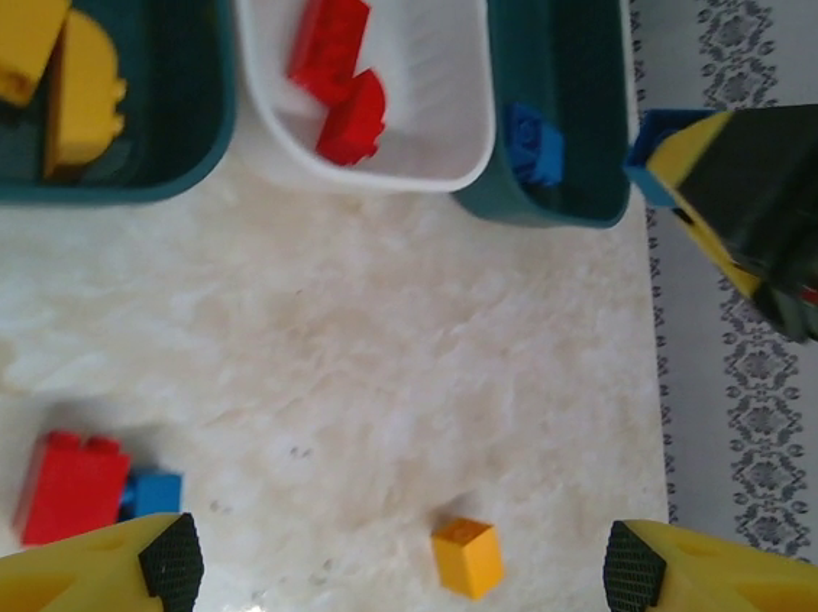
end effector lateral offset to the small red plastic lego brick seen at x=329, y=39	1.7 in left
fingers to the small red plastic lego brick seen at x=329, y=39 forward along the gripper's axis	11.5 in
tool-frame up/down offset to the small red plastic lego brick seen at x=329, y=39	3.3 in up
